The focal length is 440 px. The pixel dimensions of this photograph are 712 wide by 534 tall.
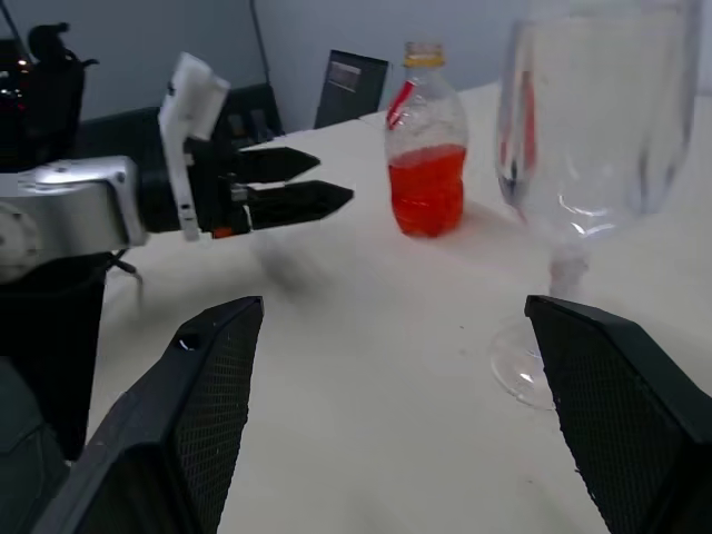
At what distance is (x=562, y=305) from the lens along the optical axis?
0.299 feet

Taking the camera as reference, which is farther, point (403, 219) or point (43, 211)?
point (403, 219)

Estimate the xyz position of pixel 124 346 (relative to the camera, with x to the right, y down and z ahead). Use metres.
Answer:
(-0.168, 0.058, 0.321)

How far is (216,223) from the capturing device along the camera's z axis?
298 millimetres

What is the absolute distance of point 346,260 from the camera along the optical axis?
379 mm

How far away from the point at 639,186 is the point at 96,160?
0.31 meters

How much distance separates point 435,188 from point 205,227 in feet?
0.60

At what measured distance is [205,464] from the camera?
68 millimetres

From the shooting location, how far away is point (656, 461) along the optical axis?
2.44 inches

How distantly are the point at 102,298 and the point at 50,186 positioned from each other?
0.14 m

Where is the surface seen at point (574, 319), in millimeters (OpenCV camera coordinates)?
(43, 10, 84)

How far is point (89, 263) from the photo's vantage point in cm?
29.9

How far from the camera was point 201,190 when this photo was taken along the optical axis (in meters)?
0.29

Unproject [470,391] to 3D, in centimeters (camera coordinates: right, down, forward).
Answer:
(6.6, 6.9, 24.5)

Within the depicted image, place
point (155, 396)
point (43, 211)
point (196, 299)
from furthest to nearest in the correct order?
point (196, 299)
point (43, 211)
point (155, 396)

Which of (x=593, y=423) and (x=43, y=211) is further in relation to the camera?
(x=43, y=211)

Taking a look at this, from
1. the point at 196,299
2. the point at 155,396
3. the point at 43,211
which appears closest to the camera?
the point at 155,396

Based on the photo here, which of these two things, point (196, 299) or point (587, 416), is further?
point (196, 299)

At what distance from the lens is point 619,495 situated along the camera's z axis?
7.0cm

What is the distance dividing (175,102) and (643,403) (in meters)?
0.27

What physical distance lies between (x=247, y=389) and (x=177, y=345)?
0.069 feet

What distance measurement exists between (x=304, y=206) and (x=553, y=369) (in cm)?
23.5

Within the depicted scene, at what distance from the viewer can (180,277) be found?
39.0cm
